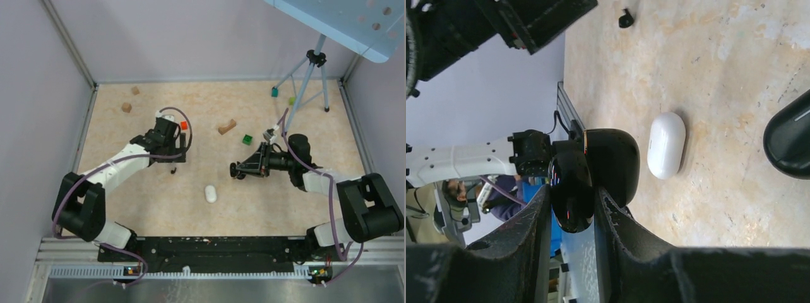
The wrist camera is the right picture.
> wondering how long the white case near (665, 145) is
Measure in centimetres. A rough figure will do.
Approx. 7cm
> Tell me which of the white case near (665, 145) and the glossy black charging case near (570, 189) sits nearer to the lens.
The glossy black charging case
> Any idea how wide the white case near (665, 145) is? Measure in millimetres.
Approx. 35mm
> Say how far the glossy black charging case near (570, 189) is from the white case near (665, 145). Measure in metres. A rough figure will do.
Approx. 0.15m
